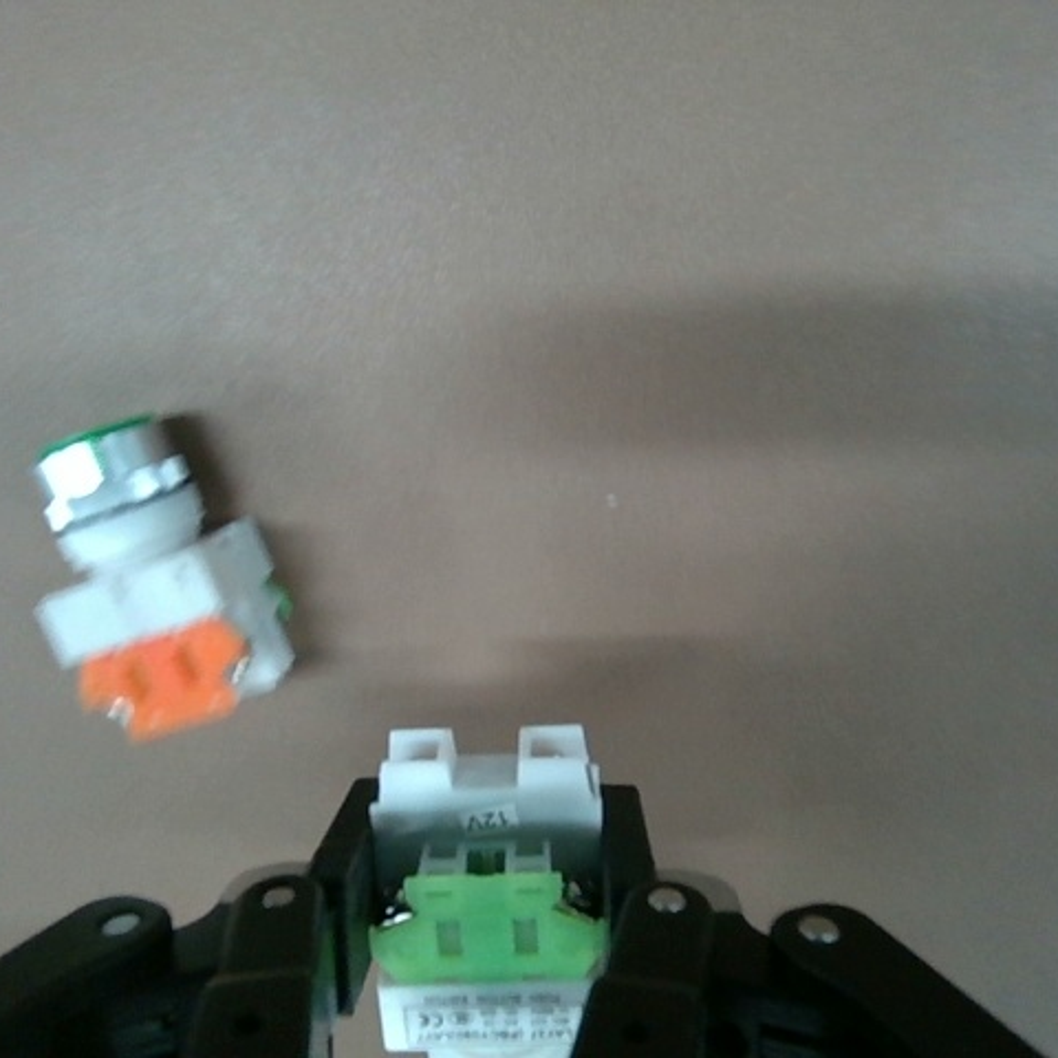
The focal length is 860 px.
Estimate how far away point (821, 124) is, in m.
0.17
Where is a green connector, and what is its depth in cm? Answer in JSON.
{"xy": [479, 926], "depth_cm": 13.3}
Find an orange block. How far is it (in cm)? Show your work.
Location: (166, 684)
Edge pixels: (153, 639), (182, 729)
Size in the image = sqrt((182 - 153)^2 + (729 - 639)^2) = 95 px
Actual size ≈ 2.0 cm
Distance = focal length * actual size / size in the image = 860 * 2.0 / 95 = 18.1 cm
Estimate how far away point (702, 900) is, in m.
0.12
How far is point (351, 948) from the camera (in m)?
0.13
